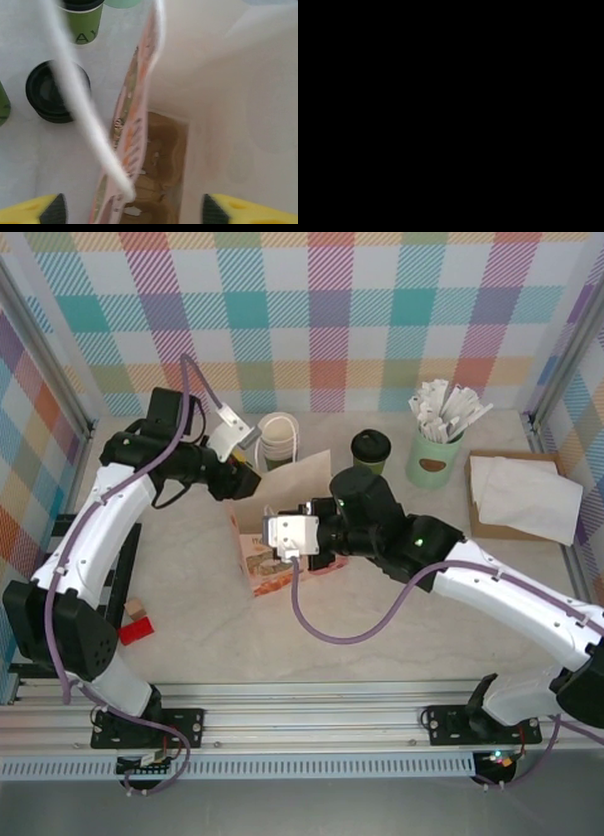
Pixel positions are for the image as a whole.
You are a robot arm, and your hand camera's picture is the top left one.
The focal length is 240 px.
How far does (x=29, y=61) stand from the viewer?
0.390m

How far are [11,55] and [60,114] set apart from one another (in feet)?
0.521

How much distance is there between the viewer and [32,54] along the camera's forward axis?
0.396m

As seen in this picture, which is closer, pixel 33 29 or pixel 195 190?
pixel 195 190

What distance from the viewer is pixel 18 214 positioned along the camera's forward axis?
0.231 ft

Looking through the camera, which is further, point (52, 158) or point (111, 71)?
point (111, 71)

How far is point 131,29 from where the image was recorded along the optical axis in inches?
18.16

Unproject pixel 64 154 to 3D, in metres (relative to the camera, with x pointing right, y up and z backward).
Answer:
(-0.125, -0.062, -0.343)

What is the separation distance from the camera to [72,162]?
342 mm

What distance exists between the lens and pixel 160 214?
0.331 meters

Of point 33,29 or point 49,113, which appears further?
point 33,29

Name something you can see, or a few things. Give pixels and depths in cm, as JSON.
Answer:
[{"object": "worktop", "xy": [2, 171], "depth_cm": 31.5}]

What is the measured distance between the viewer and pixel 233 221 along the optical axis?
0.070 metres

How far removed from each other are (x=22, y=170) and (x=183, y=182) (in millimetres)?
232

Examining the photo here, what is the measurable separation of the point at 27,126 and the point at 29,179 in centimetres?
8.0

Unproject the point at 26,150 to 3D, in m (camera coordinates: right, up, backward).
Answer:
(-0.178, -0.055, -0.334)

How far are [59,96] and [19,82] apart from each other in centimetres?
9.1

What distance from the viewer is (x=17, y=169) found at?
1.053 feet
